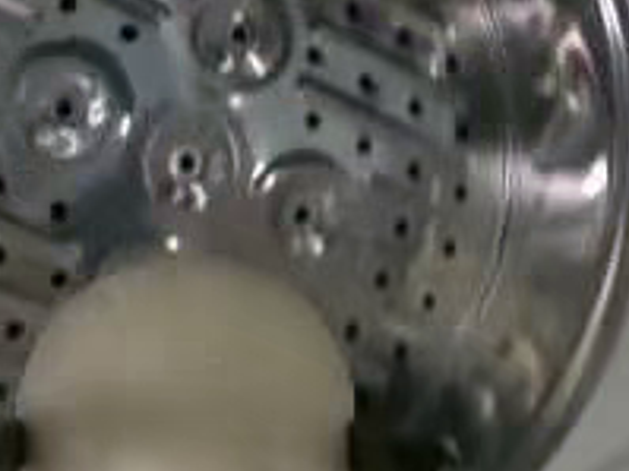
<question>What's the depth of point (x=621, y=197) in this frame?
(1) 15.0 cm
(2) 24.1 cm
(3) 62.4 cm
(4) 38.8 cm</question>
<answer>4</answer>
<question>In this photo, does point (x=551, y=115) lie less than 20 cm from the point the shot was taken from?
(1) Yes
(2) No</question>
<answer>2</answer>
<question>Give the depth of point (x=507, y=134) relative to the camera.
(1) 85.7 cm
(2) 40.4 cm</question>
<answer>2</answer>
